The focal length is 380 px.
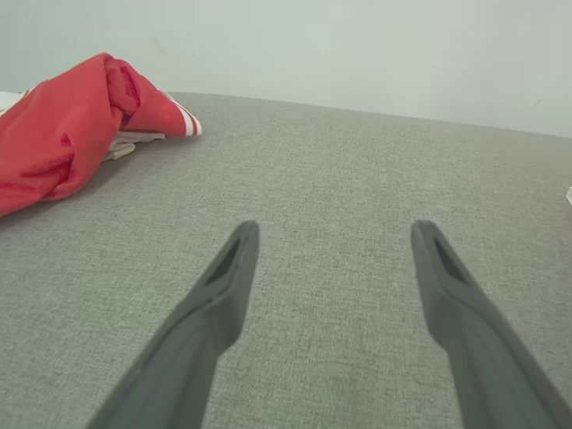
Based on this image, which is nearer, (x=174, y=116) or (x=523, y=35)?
(x=174, y=116)

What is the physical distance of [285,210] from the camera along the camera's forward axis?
10.75 inches

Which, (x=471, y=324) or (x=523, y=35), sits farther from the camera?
(x=523, y=35)

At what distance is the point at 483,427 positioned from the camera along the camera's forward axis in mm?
60

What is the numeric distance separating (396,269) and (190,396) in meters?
0.178

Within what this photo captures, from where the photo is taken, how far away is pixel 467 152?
0.351 metres

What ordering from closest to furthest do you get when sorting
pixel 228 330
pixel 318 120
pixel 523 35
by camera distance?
1. pixel 228 330
2. pixel 318 120
3. pixel 523 35

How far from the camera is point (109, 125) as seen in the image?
0.962 feet

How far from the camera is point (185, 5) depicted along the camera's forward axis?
22.84 inches

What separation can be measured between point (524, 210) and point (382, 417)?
0.195 meters

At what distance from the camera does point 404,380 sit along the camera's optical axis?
176 millimetres

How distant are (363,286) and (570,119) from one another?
0.554m

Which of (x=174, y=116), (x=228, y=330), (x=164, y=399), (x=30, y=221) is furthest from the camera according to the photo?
(x=174, y=116)

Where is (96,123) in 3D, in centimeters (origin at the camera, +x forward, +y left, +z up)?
(28.5, 13.4, 6.5)

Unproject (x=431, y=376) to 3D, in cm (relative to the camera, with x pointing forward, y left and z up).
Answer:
(17.6, -7.1, -7.9)

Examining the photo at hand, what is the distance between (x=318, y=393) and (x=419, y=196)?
170 millimetres

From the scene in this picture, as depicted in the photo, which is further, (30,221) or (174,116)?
(174,116)

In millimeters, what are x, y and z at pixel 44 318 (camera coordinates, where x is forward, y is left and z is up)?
(215, 130, -56)

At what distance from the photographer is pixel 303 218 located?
0.265 m

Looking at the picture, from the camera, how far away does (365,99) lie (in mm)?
597

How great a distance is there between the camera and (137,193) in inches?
11.76

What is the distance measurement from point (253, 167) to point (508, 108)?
0.460 m

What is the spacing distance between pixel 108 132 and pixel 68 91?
0.158ft
